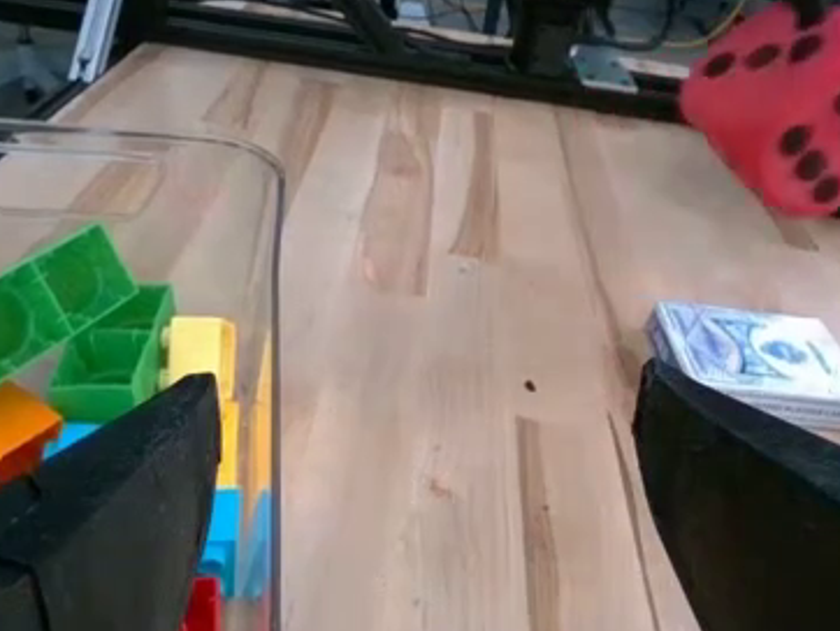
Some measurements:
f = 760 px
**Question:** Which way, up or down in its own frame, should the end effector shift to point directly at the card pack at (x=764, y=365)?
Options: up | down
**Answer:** down

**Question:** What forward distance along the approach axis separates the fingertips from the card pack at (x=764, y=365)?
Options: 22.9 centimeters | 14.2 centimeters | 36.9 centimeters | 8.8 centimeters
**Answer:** 22.9 centimeters

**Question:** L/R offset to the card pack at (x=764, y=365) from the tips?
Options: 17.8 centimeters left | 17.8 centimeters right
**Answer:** 17.8 centimeters right

